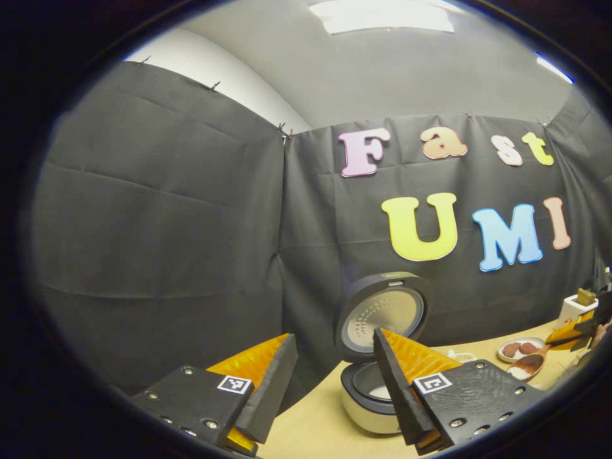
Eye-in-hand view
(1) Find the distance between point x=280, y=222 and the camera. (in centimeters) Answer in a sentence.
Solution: The z-distance from the camera to point x=280, y=222 is 110.8 cm.
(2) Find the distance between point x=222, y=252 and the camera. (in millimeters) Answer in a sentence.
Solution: Along the camera's viewing axis, point x=222, y=252 is 767 mm out.
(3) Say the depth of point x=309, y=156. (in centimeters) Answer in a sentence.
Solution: From the viewpoint of this photo, point x=309, y=156 is 115.7 cm away.
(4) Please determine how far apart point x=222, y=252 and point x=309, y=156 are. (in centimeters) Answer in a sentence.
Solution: Point x=222, y=252 and point x=309, y=156 are 79.9 cm apart.
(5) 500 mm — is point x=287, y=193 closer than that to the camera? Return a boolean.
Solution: false
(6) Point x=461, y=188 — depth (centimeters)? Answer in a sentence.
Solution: The estimated depth of point x=461, y=188 from the camera is 74.5 cm.
